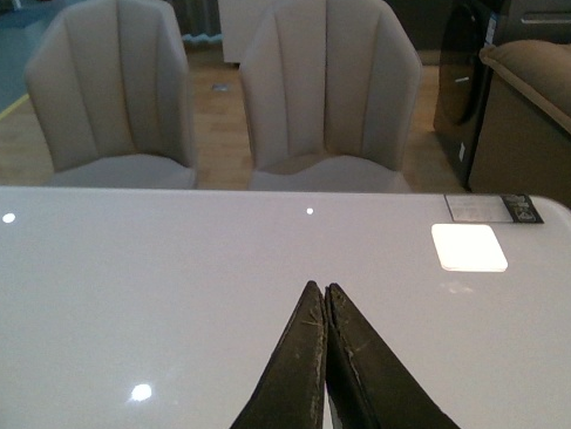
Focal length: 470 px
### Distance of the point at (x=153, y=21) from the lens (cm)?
111.5 centimetres

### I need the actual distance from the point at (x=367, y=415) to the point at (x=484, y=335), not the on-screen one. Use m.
0.534 metres

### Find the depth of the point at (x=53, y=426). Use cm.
45.2 centimetres

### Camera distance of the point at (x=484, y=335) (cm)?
54.3 centimetres

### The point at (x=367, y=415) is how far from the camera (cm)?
6.8 centimetres

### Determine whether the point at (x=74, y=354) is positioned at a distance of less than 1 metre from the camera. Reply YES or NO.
YES

